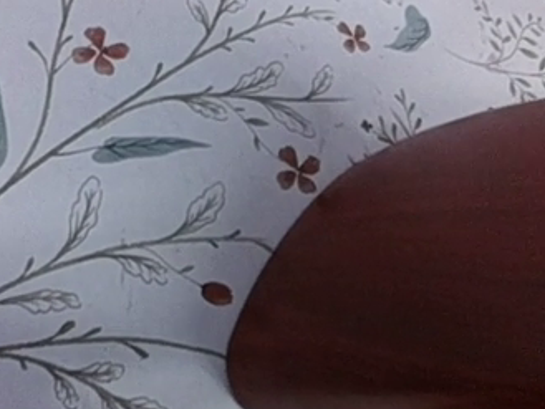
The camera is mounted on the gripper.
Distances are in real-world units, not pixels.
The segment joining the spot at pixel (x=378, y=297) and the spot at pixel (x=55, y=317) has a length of 7.1 cm.
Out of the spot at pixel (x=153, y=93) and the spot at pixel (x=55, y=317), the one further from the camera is the spot at pixel (x=153, y=93).
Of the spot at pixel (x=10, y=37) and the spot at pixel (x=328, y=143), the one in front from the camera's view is the spot at pixel (x=10, y=37).
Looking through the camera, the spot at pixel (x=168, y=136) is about 14.1 cm away.
